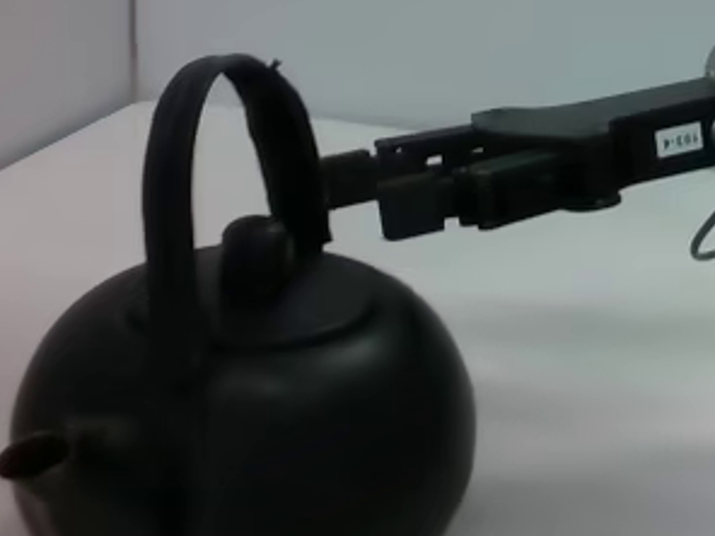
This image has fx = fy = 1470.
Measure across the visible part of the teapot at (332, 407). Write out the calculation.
Actual span ≈ 12.3 cm
Edges: (93, 289), (470, 476)
Span in pixels = √((470 - 93)² + (476 - 289)²) = 421 px
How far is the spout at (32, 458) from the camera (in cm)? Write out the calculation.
Actual span ≈ 1.3 cm
Edges: (20, 484), (46, 432)
Span in pixels = √((46 - 20)² + (484 - 432)²) = 58 px
Depth = focal length · actual span / span in pixels = 1470 · 1.3 / 58 = 32.9 cm
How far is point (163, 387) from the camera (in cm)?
38.7
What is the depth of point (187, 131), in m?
0.394
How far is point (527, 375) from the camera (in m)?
0.592
